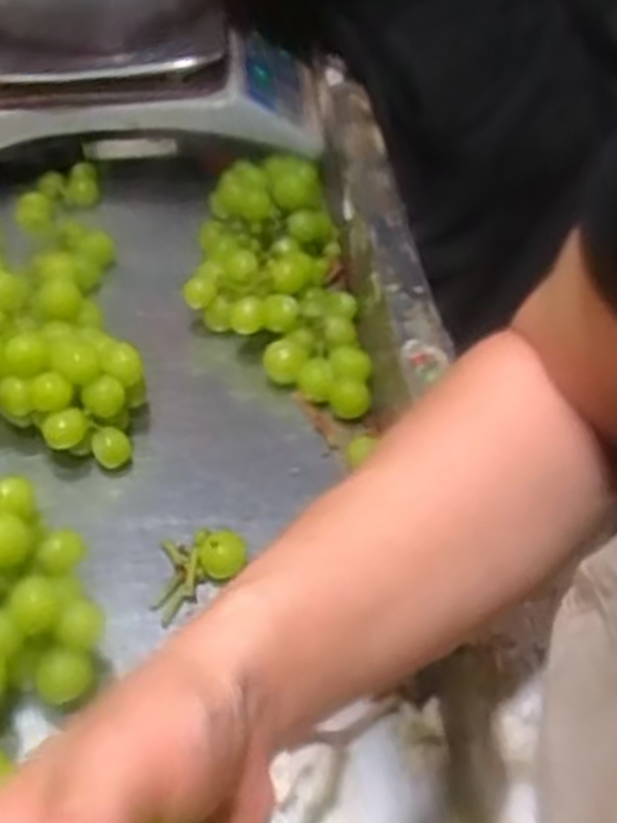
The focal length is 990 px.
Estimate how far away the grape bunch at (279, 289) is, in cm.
71.7
